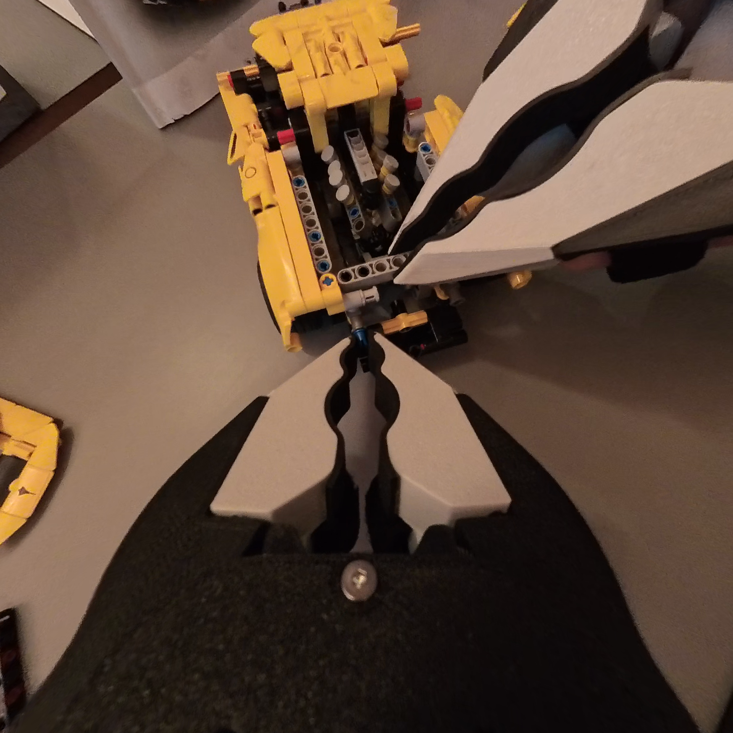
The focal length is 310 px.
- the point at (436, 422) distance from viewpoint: 3 inches
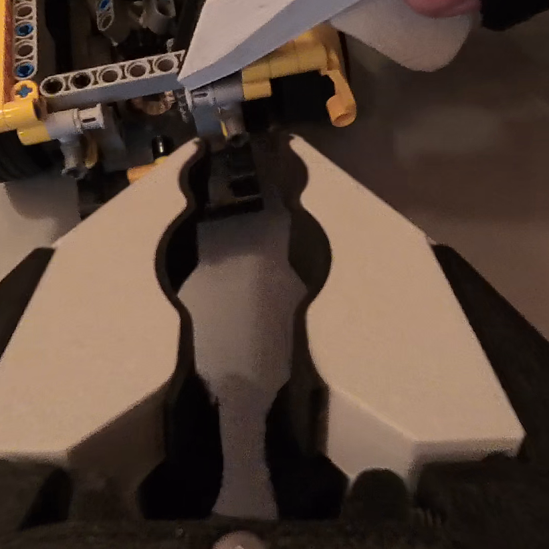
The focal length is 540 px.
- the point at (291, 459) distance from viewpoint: 6 inches
